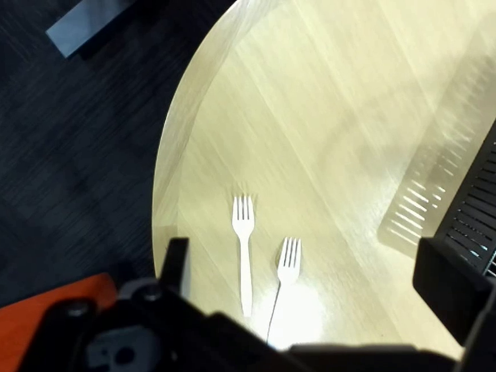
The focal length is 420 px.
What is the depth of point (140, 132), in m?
1.020
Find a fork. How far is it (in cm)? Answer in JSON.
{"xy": [243, 212], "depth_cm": 49.4}
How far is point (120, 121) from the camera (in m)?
1.013
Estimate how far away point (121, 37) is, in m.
0.967
